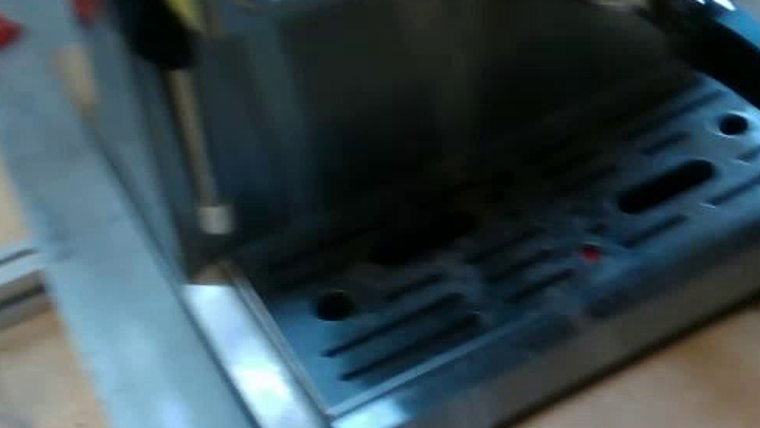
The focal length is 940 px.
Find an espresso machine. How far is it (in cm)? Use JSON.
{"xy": [365, 189], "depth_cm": 46.1}
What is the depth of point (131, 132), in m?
0.422
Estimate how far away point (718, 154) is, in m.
0.456
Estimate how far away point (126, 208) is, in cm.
48.7
